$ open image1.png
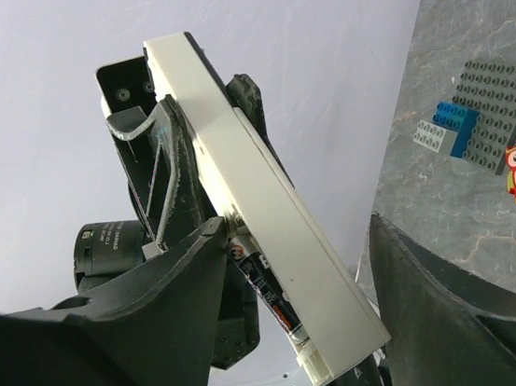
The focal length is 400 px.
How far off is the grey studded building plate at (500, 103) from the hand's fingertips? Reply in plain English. Measured at the fingertips, my distance to the grey studded building plate at (500, 103) is 425 millimetres.
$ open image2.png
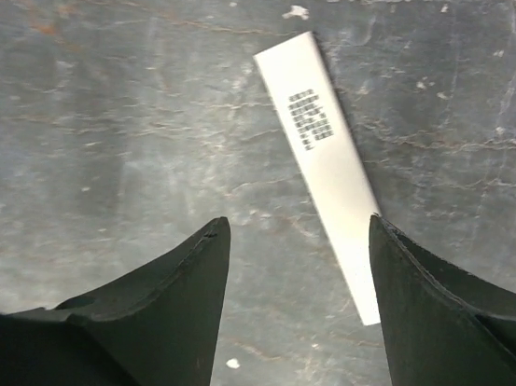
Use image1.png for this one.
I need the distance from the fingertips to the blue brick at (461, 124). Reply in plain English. Straight-line range from the fingertips to the blue brick at (461, 124): 427 millimetres.
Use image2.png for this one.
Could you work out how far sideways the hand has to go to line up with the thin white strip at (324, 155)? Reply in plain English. The horizontal offset in the image from the tool tip to the thin white strip at (324, 155) is 12 millimetres right.
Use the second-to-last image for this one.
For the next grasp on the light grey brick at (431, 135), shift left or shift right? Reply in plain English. In the photo, the light grey brick at (431, 135) is found to the right of the gripper.
